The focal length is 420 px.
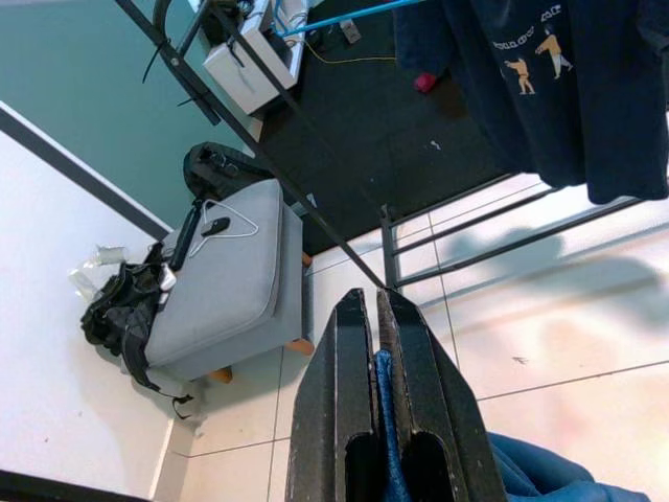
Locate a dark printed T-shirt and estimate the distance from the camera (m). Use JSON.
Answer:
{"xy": [544, 95], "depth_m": 0.588}

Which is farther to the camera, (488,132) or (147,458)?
(147,458)

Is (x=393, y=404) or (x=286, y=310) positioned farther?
(x=286, y=310)

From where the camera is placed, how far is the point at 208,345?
104.7cm

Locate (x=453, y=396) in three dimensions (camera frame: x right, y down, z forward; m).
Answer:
(0.021, 0.027, 0.074)

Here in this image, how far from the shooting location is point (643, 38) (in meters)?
0.47

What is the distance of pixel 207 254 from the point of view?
1176mm

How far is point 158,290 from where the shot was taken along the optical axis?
3.851ft

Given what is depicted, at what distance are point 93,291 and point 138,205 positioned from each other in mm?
380

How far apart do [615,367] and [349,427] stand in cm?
91.3

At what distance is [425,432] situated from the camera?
6.6 centimetres

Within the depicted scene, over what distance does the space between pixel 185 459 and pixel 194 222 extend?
0.71m

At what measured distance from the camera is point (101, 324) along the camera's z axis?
111.1 centimetres

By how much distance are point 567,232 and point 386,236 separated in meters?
0.44

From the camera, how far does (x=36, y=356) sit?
1.03m

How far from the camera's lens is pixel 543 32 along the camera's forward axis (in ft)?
1.72

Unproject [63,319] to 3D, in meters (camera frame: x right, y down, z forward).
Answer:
(-0.713, 0.199, 1.111)

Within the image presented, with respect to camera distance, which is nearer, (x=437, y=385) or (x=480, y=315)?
(x=437, y=385)
